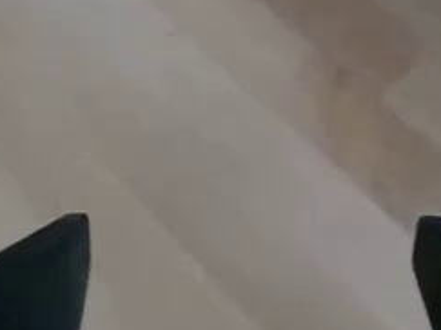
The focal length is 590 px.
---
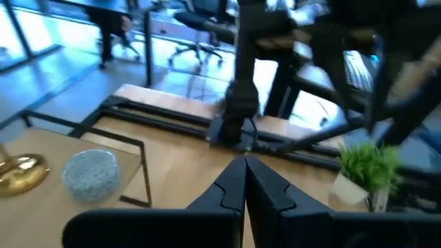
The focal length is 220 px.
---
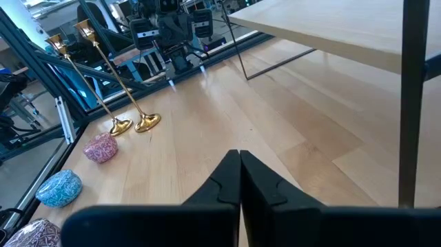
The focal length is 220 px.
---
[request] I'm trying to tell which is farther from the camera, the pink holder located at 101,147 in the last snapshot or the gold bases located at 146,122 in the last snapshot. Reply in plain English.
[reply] The gold bases is the farther one.
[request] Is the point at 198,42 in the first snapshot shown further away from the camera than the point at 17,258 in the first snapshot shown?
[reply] yep
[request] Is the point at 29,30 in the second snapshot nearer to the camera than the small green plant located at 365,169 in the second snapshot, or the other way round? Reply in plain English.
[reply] Pretty sure it's the small green plant located at 365,169 in the second snapshot.
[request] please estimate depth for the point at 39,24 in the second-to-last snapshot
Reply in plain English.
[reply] Its depth is about 301.4 centimetres.
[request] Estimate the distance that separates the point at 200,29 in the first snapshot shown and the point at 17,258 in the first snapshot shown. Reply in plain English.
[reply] ~30.7 centimetres
